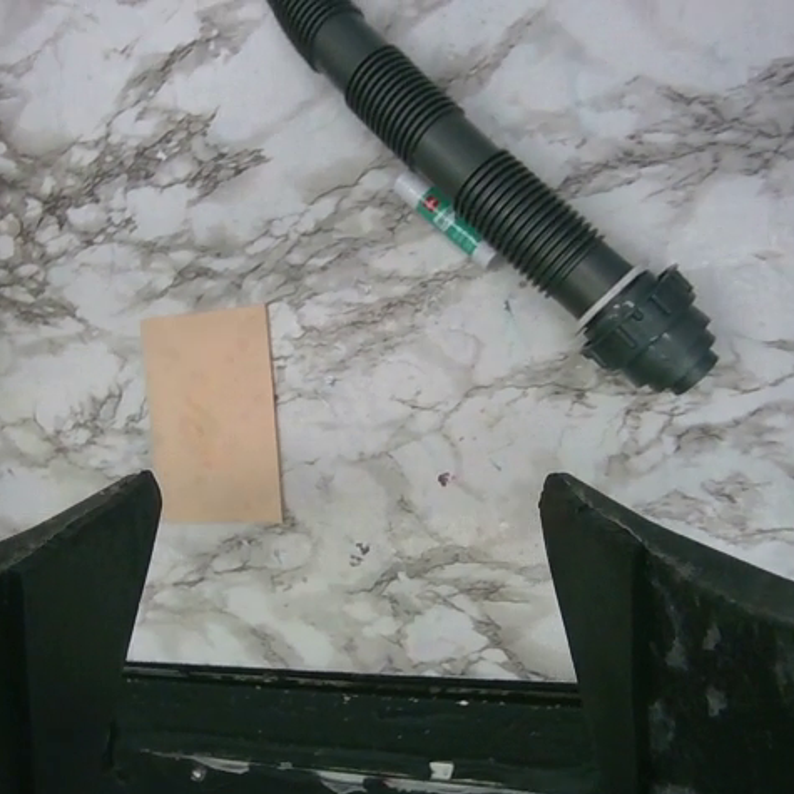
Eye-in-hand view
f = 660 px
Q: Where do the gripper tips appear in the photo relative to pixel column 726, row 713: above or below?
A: The gripper tips appear above pixel column 726, row 713 in the photo.
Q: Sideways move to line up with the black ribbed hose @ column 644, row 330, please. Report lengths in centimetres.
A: 14.7 centimetres right, more or less.
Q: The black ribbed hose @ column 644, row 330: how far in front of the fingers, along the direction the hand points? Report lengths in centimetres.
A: Roughly 16.6 centimetres ahead of the tips.
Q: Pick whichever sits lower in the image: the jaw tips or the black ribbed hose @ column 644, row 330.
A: The jaw tips are lower in the image.
